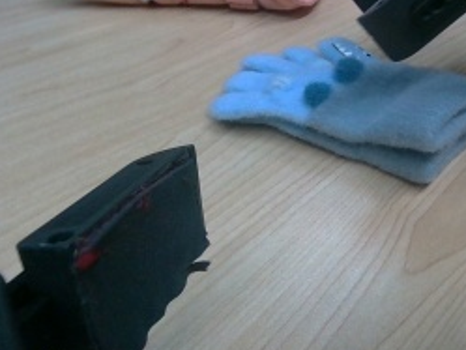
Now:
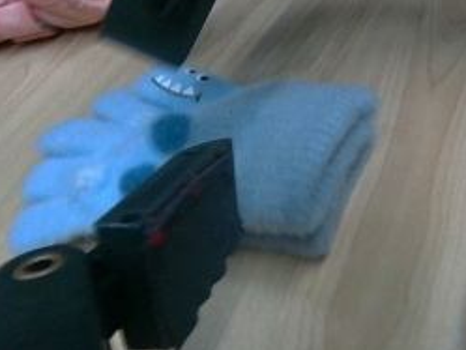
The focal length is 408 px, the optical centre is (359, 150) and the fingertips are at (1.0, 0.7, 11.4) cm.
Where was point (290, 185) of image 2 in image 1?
[427, 114]
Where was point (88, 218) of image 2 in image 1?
[272, 106]
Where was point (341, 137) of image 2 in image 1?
[465, 106]
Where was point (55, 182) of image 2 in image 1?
[252, 83]
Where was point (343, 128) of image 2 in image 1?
out of view
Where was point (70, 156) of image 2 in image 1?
[265, 71]
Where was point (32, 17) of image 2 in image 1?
out of view
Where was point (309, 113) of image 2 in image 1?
[448, 86]
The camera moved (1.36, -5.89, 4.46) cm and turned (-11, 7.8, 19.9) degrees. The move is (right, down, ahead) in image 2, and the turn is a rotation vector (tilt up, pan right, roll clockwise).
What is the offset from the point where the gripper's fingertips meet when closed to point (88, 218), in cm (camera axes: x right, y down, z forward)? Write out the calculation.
Same point in image 1: (272, 106)
Lens distortion: small
Corrected for the turn = (272, 106) rotated by (11, -7.8, -19.9) degrees = (184, 67)
Shift in y = 67 - 218 = -151 px
Pixels from centre = 67 - 150 = -83 px
Depth = (focal length * move down - pixels from centre * move ahead) / shift = (408 * (-5.89) - (-83) * 4.46) / (-151) = (-2403.12 - (-370.18)) / (-151) = -2032.94 / (-151) = 13.5 cm
Right of the camera = (x - centre x) * depth / focal length = (88 - 359) * 13.5 / 408 = -9.0 cm
Down from the camera = (y - centre y) * depth / focal length = (218 - 150) * 13.5 / 408 = 2.2 cm
Offset = (right, down, depth) - fingertips = (-9.0, 2.2, 13.5) - (1.0, 0.7, 11.4) = (-10.0, 1.5, 2.1) cm
Would the fingertips close on that exact spot? no
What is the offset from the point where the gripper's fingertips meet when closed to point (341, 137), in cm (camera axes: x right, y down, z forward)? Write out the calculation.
Same point in image 1: (465, 106)
Lens distortion: small
Corrected for the turn = (465, 106) rotated by (11, -7.8, -19.9) degrees = (377, 2)
Shift in y = 2 - 137 = -135 px
Pixels from centre = 2 - 150 = -148 px
Depth = (focal length * move down - pixels from centre * move ahead) / shift = (408 * (-5.89) - (-148) * 4.46) / (-135) = (-2403.12 - (-660.08)) / (-135) = -1743.04 / (-135) = 12.9 cm
Right of the camera = (x - centre x) * depth / focal length = (341 - 359) * 12.9 / 408 = -0.6 cm
Down from the camera = (y - centre y) * depth / focal length = (137 - 150) * 12.9 / 408 = -0.4 cm
Offset = (right, down, depth) - fingertips = (-0.6, -0.4, 12.9) - (1.0, 0.7, 11.4) = (-1.6, -1.1, 1.5) cm
Would the fingertips close on that exact spot? no
